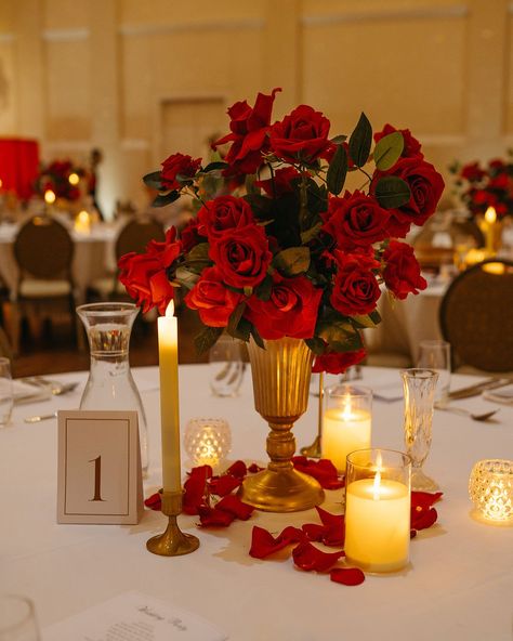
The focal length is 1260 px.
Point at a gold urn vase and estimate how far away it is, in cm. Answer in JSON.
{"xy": [280, 416], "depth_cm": 160.1}
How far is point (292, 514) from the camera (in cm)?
158.0
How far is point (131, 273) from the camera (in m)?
1.520
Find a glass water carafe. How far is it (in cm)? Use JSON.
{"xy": [112, 363], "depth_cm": 162.6}
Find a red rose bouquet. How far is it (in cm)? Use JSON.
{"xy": [291, 232], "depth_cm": 153.7}
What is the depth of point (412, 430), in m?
1.648
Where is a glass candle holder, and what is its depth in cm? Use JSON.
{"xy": [378, 509], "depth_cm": 141.7}
